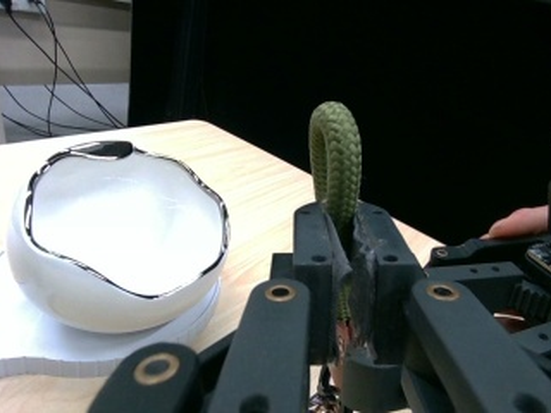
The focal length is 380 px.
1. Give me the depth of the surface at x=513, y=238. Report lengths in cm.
Around 16.9 centimetres
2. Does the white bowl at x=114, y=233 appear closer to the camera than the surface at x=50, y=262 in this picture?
No
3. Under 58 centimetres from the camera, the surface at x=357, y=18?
No
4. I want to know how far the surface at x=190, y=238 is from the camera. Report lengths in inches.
Around 12.1 inches
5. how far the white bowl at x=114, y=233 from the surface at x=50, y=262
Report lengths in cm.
Around 9.8 centimetres
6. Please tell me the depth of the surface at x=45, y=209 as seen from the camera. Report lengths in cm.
Around 24.1 centimetres
